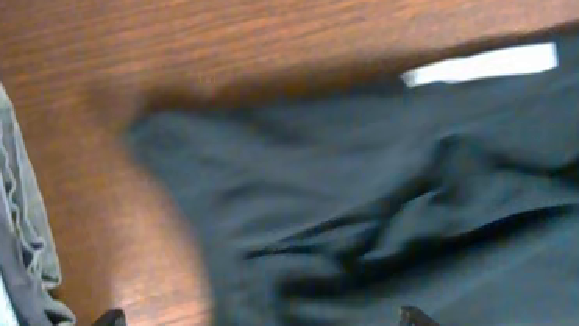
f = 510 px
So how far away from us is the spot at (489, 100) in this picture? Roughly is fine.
Approximately 31 cm
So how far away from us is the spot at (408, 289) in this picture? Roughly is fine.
Approximately 33 cm
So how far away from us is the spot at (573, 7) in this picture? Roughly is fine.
Approximately 31 cm
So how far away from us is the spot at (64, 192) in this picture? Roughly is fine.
Approximately 31 cm
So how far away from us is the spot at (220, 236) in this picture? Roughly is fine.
Approximately 32 cm
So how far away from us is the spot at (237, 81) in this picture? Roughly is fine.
Approximately 30 cm
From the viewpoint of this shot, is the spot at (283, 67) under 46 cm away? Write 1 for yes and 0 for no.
1
